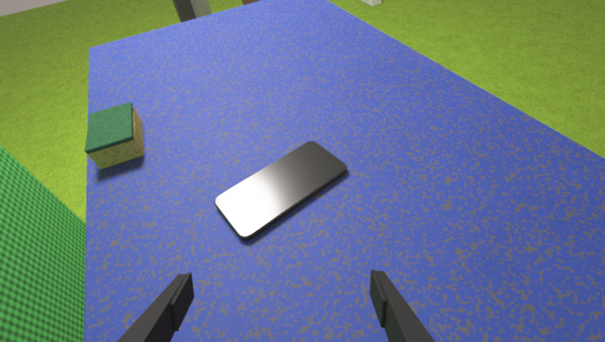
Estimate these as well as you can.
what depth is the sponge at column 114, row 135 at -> 0.406 m.
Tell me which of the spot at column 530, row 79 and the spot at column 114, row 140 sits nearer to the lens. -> The spot at column 114, row 140.
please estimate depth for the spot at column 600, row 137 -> 1.345 m.
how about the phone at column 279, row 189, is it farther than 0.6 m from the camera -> No.
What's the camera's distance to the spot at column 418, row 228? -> 0.309 m.
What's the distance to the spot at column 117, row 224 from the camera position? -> 0.351 m.
